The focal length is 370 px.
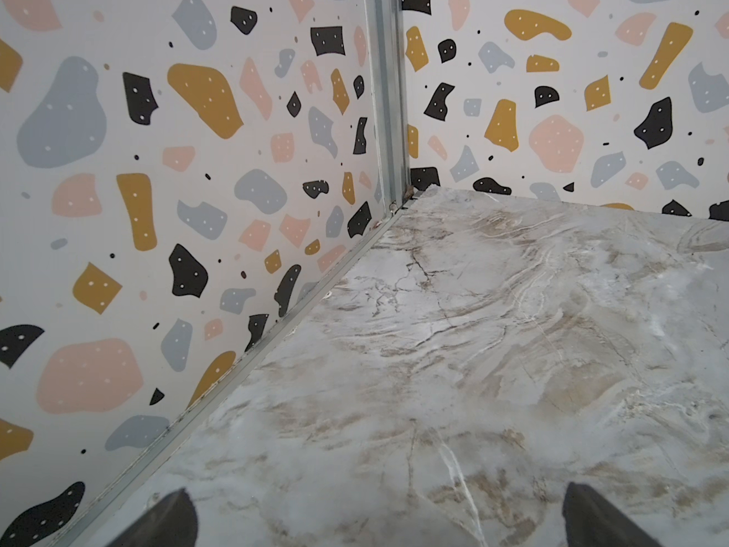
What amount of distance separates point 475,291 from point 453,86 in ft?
0.856

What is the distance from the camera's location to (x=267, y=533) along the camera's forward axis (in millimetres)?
188

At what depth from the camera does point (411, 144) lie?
0.524m

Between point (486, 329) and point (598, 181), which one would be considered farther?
point (598, 181)

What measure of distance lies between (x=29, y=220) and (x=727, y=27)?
53.8 centimetres

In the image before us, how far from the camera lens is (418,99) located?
0.488 m

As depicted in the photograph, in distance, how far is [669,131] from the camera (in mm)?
371

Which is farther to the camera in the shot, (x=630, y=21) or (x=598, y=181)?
(x=598, y=181)

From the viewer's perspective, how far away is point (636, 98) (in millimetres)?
374

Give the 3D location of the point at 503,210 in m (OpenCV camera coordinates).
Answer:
(0.163, -0.067, 0.434)

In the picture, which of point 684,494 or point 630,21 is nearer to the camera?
point 684,494

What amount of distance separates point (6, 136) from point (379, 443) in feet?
0.843

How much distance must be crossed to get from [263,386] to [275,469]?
0.064 metres

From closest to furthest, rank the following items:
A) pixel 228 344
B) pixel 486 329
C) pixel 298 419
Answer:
pixel 298 419 < pixel 486 329 < pixel 228 344

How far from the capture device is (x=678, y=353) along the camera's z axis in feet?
0.793

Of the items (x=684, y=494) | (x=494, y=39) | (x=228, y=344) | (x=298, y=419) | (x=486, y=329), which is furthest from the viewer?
(x=494, y=39)

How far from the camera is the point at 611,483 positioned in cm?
18.2

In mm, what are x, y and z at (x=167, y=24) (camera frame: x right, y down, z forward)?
(-132, -156, 271)

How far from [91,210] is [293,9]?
24.2 centimetres

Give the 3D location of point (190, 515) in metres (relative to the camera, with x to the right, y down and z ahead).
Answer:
(-0.043, 0.057, 0.091)

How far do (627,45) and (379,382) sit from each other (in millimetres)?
379

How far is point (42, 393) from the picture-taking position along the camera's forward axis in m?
0.236

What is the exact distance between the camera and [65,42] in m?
0.226
